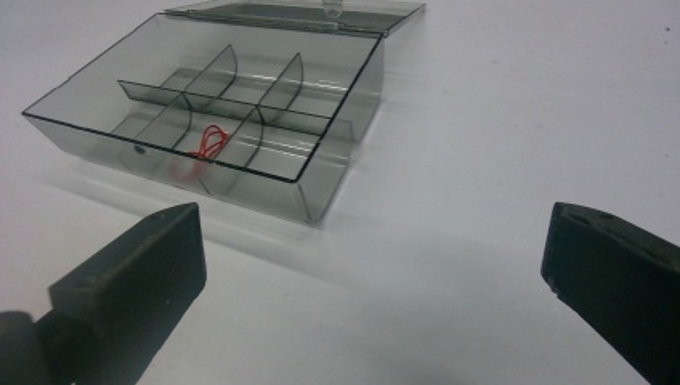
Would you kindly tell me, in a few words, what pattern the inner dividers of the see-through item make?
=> A grid pattern
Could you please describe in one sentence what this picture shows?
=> An open, clear plastic box with compartments sits on a white surface with a thin red looped item inside, and two dark gripper fingers are visible in the foreground.
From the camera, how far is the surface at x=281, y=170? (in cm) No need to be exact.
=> 21
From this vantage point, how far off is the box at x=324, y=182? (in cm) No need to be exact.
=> 18
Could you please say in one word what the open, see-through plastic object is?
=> Box
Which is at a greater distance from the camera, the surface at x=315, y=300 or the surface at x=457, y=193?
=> surface at x=457, y=193
